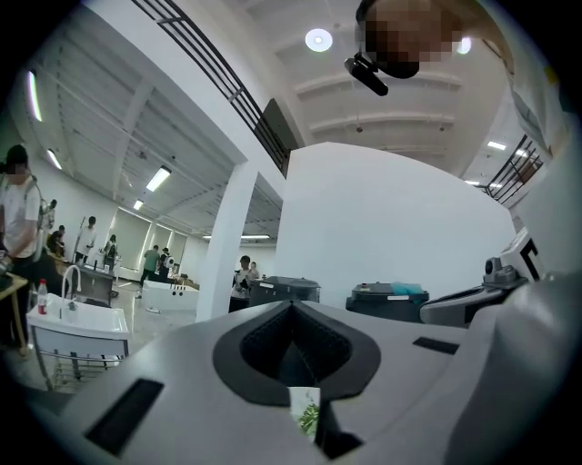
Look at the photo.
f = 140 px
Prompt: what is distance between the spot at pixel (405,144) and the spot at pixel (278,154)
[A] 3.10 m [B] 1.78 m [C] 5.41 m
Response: C

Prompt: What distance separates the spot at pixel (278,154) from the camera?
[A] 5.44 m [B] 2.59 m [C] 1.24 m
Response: B

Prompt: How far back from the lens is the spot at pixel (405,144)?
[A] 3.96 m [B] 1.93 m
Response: A

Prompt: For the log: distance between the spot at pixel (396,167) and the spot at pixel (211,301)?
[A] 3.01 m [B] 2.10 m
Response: A

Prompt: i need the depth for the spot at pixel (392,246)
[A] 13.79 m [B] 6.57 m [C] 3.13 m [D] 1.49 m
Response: D

